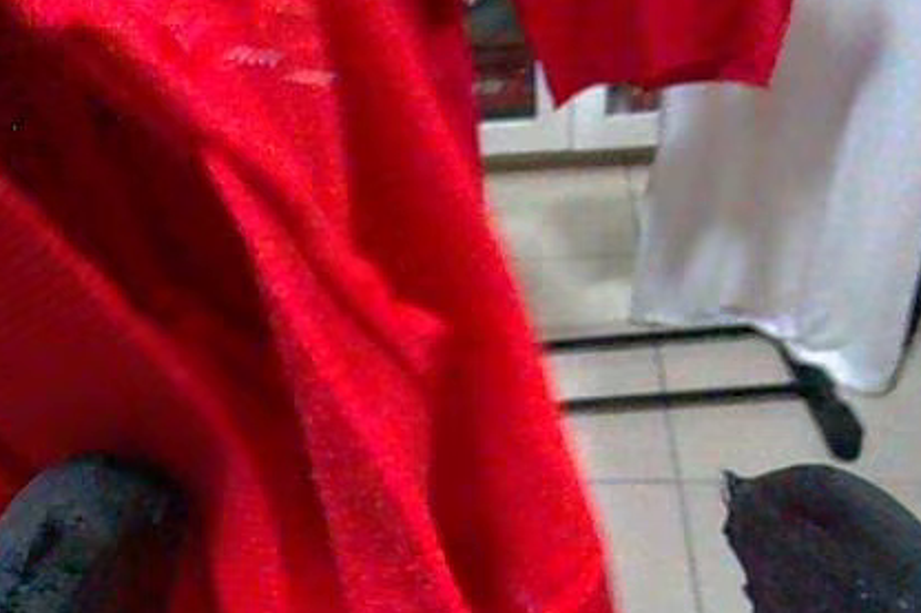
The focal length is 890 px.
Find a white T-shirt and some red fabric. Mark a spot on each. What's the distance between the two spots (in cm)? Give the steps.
White T-shirt: pixel (791, 195), depth ≈ 95.4 cm
Red fabric: pixel (678, 1), depth ≈ 82.8 cm
Difference across the image ≈ 21.9 cm
Depth difference = 95.4 − 82.8 = 12.6 cm
Total distance = √(difference across the image² + depth difference²) = √(21.9² + 12.6²) = 25.3 cm
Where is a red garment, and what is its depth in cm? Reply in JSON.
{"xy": [14, 100], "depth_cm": 7.8}
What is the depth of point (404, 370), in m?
0.098
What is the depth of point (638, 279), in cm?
106.6
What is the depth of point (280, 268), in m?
0.085
